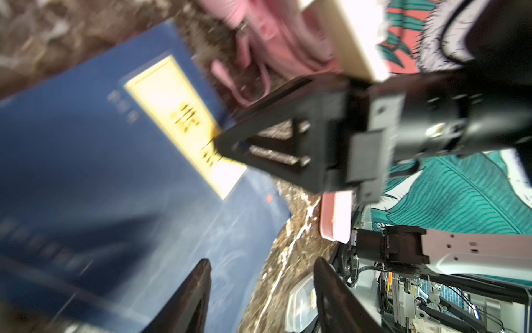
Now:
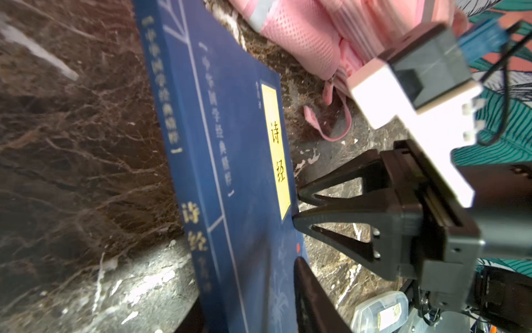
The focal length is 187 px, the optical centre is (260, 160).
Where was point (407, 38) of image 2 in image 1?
moved
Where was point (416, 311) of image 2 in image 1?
[341, 277]
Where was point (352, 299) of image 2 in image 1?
[286, 284]
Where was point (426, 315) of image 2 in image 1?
[349, 280]
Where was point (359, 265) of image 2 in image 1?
[291, 247]
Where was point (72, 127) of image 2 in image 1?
out of view
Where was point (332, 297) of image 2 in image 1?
[265, 288]
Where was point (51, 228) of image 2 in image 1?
out of view
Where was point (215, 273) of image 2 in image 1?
moved
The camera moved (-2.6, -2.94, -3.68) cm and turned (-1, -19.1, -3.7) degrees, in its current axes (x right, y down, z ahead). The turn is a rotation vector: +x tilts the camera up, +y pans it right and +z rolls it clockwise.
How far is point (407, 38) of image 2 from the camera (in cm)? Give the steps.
In image 1: it moved, so can't triangulate
Depth ≈ 9.6 cm
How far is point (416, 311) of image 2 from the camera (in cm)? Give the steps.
In image 1: (341, 277)
Lens distortion: small, but non-square pixels can throw off triangulation
Depth ≈ 34.8 cm
